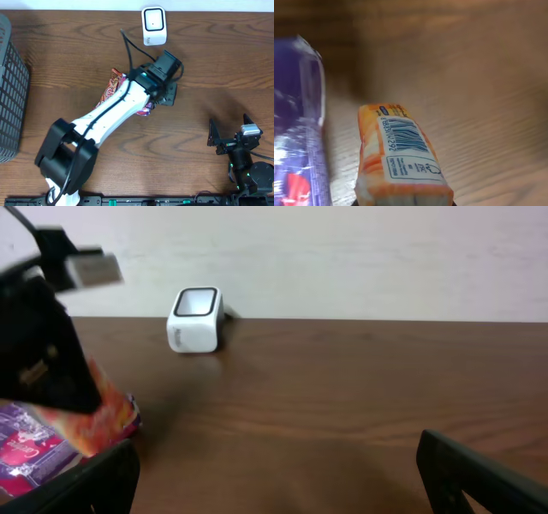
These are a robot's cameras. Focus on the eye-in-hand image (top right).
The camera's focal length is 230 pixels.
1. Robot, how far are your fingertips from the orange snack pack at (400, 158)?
2.5 cm
